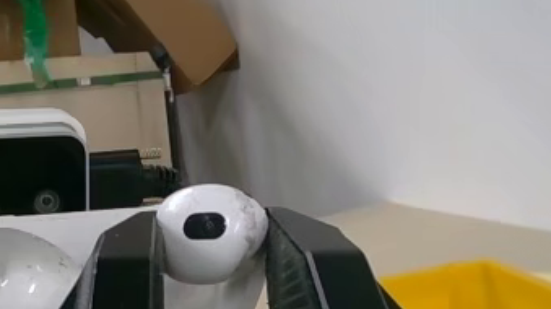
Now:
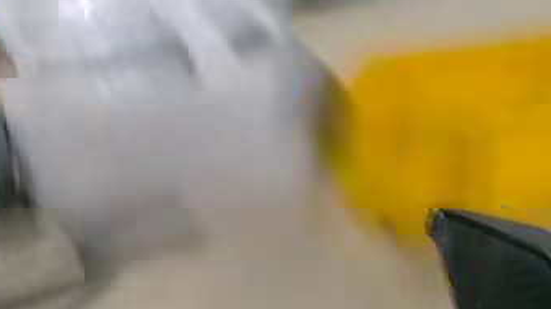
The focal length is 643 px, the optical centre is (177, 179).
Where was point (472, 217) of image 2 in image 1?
on the gripper
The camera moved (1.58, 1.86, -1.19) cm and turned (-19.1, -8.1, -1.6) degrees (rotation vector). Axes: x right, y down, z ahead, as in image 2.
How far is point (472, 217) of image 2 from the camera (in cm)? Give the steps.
In image 1: it moves with the camera, so can't triangulate
Depth by eye ≈ 9.4 cm
